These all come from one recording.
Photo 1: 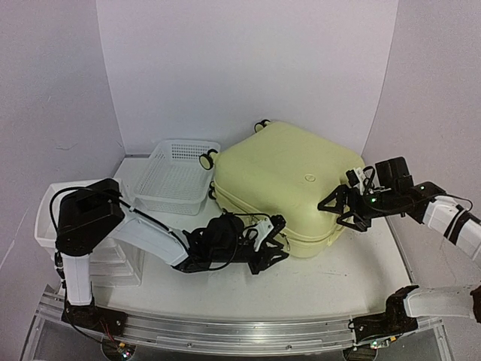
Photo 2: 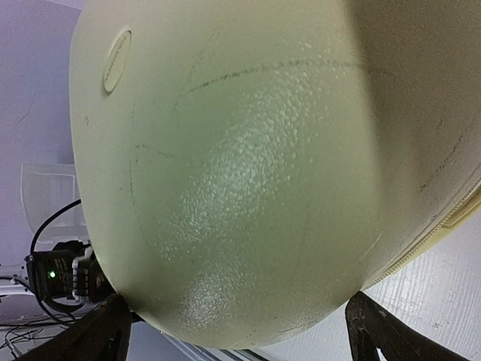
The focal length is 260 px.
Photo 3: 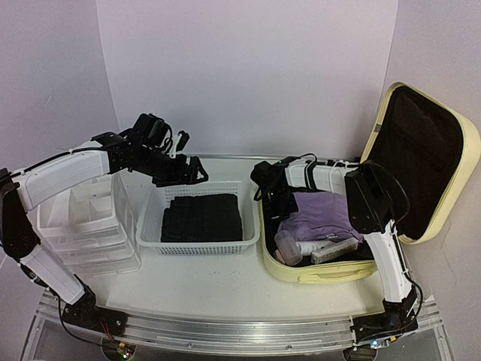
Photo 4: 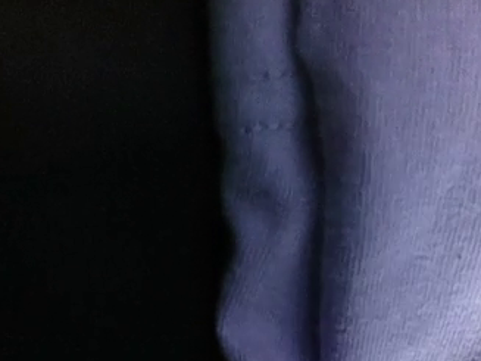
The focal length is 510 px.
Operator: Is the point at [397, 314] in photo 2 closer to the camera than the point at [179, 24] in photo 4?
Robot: No
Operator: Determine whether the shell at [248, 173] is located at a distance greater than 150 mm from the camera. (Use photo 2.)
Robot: No
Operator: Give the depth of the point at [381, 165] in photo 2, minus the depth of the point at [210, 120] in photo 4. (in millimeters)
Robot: -23 mm
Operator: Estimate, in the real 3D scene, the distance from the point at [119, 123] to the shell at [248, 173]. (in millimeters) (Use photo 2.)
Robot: Approx. 48 mm
